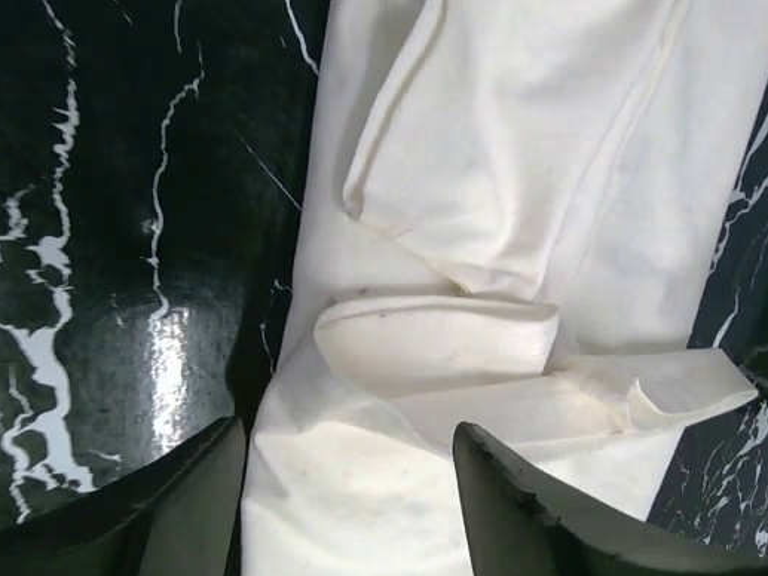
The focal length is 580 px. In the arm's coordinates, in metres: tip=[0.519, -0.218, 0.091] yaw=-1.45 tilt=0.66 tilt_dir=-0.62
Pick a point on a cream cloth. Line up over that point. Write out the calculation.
Cream cloth: pixel (502, 177)
Spot straight below the gripper: (254, 341)
Error right in the image ≈ 0.091 m
Error up in the image ≈ 0.056 m
Image right, in the arm's axes = (cos(yaw), sin(yaw)) = (cos(-1.45), sin(-1.45)) = (0.121, -0.993)
Image up, in the arm's axes = (-sin(yaw), cos(yaw)) = (0.993, 0.121)
Move = error right · image right + error up · image up = 0.091 · (0.121, -0.993) + 0.056 · (0.993, 0.121) = (0.067, -0.084) m
Target = tip + move = (0.519, -0.218) + (0.067, -0.084) = (0.586, -0.302) m
Distance to move = √(0.067² + (-0.084)²) = 0.107 m
Lined up to begin with (within 0.02 m)? 0.107 ≥ 0.02, so no
